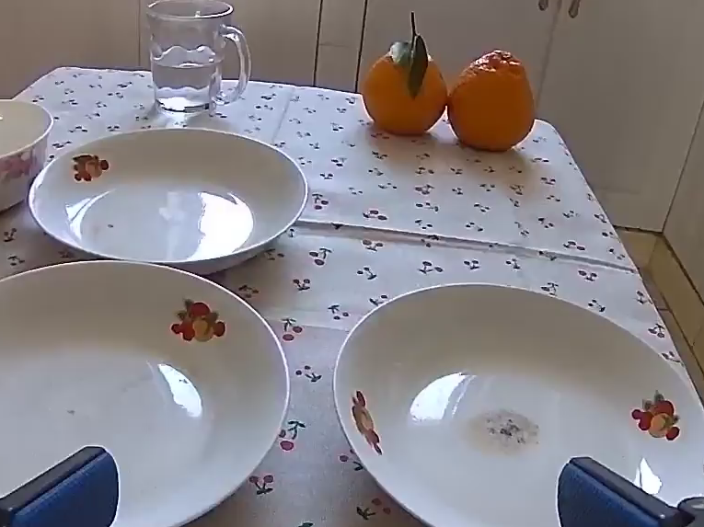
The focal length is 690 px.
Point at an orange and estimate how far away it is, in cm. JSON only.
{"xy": [493, 110], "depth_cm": 58.7}
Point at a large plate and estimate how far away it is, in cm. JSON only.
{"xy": [187, 198], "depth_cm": 47.3}
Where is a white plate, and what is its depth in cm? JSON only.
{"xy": [467, 393], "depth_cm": 33.4}
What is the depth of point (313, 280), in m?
0.415
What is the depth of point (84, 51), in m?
1.318
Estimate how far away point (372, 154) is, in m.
0.578
